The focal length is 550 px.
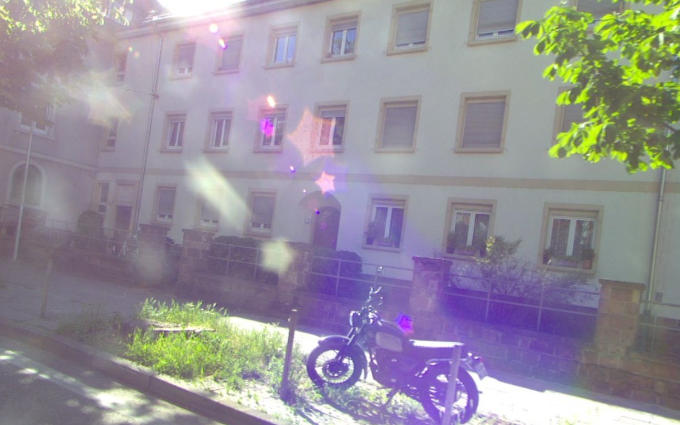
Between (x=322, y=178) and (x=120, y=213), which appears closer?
(x=322, y=178)

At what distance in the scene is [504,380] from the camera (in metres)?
7.83

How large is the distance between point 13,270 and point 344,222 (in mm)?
9650

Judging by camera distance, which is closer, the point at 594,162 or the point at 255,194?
the point at 594,162

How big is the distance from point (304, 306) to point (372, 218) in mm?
7030

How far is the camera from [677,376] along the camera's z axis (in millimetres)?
7367

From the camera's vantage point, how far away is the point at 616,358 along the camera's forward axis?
782 centimetres

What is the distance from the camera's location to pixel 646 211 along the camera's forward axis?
13.2 metres

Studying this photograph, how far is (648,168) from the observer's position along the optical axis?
4911mm

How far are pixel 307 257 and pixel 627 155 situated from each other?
293 inches

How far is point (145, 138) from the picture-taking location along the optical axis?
2468 cm

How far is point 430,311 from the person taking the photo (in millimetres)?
9539

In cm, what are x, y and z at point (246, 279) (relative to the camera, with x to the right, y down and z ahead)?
(-216, 150, 1270)

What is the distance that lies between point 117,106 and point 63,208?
17.0 ft

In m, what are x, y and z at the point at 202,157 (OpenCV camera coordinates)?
(-5.51, -2.08, 22.36)

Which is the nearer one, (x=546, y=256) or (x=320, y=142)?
(x=546, y=256)

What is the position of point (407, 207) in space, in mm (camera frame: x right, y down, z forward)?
(2053, -144, 16846)

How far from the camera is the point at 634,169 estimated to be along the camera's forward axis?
4.89 meters

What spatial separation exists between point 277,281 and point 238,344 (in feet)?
17.3

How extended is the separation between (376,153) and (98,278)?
897 cm

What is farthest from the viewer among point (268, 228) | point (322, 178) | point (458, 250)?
point (268, 228)

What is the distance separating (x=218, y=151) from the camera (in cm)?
2180

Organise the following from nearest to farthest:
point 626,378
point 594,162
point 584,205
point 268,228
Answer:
point 594,162 → point 626,378 → point 584,205 → point 268,228
